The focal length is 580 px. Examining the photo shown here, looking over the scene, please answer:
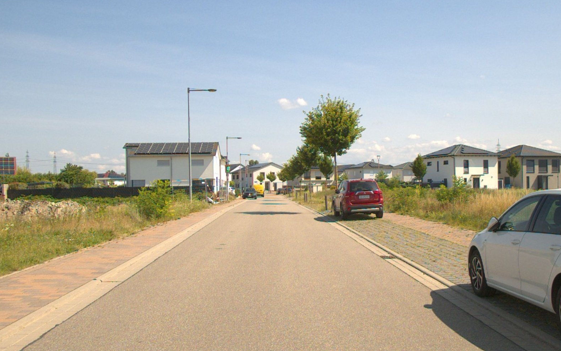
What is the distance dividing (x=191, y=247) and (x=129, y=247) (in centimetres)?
150

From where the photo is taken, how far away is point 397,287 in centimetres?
872

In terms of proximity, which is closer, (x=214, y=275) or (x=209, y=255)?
(x=214, y=275)

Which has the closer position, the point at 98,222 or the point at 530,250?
the point at 530,250

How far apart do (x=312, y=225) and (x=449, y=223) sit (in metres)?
5.15

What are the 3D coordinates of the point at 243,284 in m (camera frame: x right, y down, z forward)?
(-0.59, 1.63, 9.08)

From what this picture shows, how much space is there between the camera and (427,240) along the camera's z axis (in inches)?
600

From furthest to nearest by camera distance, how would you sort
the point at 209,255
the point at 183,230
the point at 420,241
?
1. the point at 183,230
2. the point at 420,241
3. the point at 209,255

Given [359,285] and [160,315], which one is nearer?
[160,315]

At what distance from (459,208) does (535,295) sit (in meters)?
16.0

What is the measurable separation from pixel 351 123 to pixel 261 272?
69.6 feet

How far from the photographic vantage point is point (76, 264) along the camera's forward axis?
11.3 m

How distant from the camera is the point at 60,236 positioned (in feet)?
54.8

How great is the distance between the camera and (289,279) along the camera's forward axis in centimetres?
933

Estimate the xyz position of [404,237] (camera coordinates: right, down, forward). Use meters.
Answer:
(3.50, 1.67, 16.10)

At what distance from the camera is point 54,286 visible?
346 inches

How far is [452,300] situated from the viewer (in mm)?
7859

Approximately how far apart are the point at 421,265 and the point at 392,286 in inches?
96.0

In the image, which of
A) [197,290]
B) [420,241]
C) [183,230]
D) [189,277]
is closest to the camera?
[197,290]

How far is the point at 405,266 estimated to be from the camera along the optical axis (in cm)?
1097

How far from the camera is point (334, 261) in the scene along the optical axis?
38.2 ft

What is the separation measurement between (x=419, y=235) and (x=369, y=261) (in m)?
5.42

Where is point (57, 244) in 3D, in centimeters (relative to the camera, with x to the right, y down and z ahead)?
(-547, 161, 1439)
